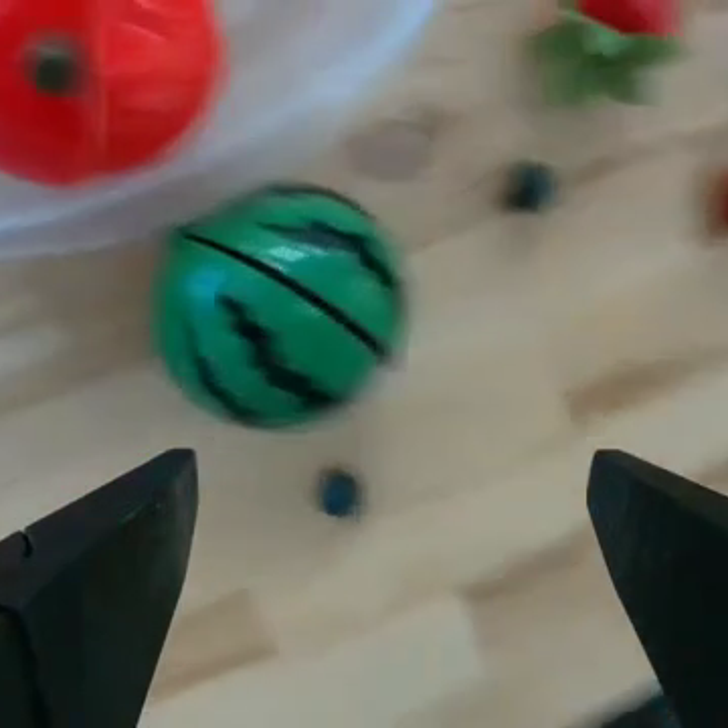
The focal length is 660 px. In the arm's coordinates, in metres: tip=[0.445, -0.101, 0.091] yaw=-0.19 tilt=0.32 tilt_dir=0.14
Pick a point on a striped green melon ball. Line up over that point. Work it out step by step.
Striped green melon ball: at (280, 304)
Spot straight below the gripper: (318, 389)
Offset right in the image ~ -0.009 m
Offset up in the image ~ 0.023 m
Image right, in the arm's axes = (cos(yaw), sin(yaw)) = (cos(-0.19), sin(-0.19)) = (0.982, -0.189)
Image up, in the arm's axes = (-sin(yaw), cos(yaw)) = (0.189, 0.982)
Move = offset right * image right + offset up * image up = -0.009 * (0.982, -0.189) + 0.023 * (0.189, 0.982) = (-0.004, 0.024) m
New position = tip + move = (0.445, -0.101) + (-0.004, 0.024) = (0.441, -0.077) m
Distance to move = sqrt((-0.004)**2 + 0.024**2) = 0.024 m
Lined up before the move (within 0.02 m)? 0.024 >= 0.02, so no
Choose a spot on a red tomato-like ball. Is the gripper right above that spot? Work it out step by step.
Red tomato-like ball: at (59, 75)
Spot straight below the gripper: (318, 389)
Offset right in the image ~ -0.053 m
Offset up in the image ~ 0.071 m
Image right, in the arm's axes = (cos(yaw), sin(yaw)) = (cos(-0.19), sin(-0.19)) = (0.982, -0.189)
Image up, in the arm's axes = (-sin(yaw), cos(yaw)) = (0.189, 0.982)
Move = offset right * image right + offset up * image up = -0.053 * (0.982, -0.189) + 0.071 * (0.189, 0.982) = (-0.039, 0.080) m
New position = tip + move = (0.445, -0.101) + (-0.039, 0.080) = (0.406, -0.021) m
Distance to move = sqrt((-0.039)**2 + 0.080**2) = 0.089 m
Lined up (within 0.02 m)? 0.089 >= 0.02, so no
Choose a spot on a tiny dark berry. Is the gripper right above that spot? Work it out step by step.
Tiny dark berry: at (338, 492)
Spot straight below the gripper: (318, 389)
Offset right in the image ~ 0.016 m
Offset up in the image ~ -0.047 m
Image right, in the arm's axes = (cos(yaw), sin(yaw)) = (cos(-0.19), sin(-0.19)) = (0.982, -0.189)
Image up, in the arm's axes = (-sin(yaw), cos(yaw)) = (0.189, 0.982)
Move = offset right * image right + offset up * image up = 0.016 * (0.982, -0.189) + (-0.047) * (0.189, 0.982) = (0.007, -0.049) m
New position = tip + move = (0.445, -0.101) + (0.007, -0.049) = (0.452, -0.150) m
Distance to move = sqrt(0.007**2 + (-0.049)**2) = 0.049 m
Lined up (within 0.02 m)? 0.049 >= 0.02, so no
